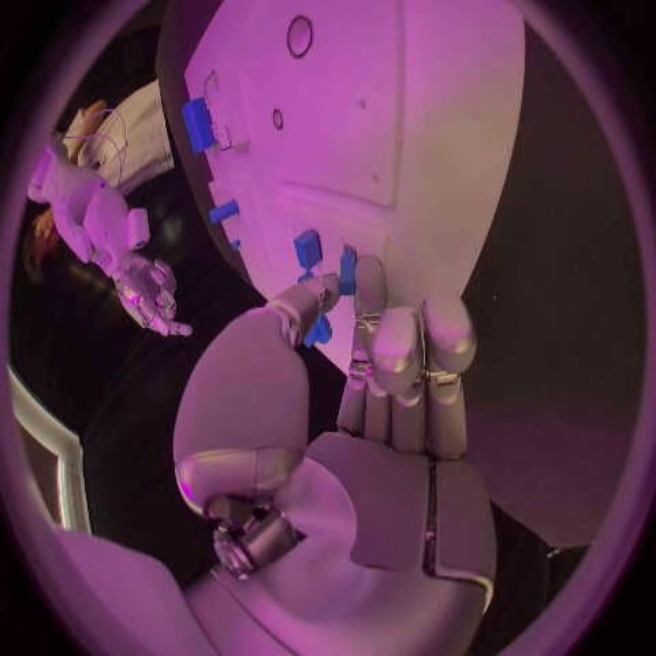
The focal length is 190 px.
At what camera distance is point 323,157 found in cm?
9.5

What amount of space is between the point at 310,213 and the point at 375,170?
0.070 m

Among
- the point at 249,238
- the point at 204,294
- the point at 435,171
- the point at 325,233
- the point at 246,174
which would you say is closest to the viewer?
the point at 435,171

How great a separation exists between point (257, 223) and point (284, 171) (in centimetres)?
10.8

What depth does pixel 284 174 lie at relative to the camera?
0.126 meters

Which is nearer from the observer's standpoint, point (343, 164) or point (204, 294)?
point (343, 164)

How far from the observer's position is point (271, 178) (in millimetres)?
149

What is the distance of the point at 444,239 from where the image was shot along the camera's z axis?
0.264 feet

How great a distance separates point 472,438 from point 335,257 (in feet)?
0.681

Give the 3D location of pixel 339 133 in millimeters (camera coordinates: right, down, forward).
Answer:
(5, -84, 78)

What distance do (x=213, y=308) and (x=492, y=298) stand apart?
113.9cm

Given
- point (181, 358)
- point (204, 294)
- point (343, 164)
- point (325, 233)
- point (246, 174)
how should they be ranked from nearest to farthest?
point (343, 164)
point (325, 233)
point (246, 174)
point (181, 358)
point (204, 294)

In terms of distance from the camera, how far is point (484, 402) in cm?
12.0

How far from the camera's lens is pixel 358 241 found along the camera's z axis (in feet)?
0.385

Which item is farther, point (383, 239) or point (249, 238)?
point (249, 238)

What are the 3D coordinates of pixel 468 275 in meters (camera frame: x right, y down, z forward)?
(0.073, -0.023, 0.081)

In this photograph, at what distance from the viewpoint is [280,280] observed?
0.274m

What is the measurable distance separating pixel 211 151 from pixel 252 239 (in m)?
0.148

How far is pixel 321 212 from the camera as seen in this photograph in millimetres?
128

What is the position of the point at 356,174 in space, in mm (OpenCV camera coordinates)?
(14, -69, 88)

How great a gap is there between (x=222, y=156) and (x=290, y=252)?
164 millimetres

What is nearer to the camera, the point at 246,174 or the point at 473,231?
the point at 473,231

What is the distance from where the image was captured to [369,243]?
11.3cm
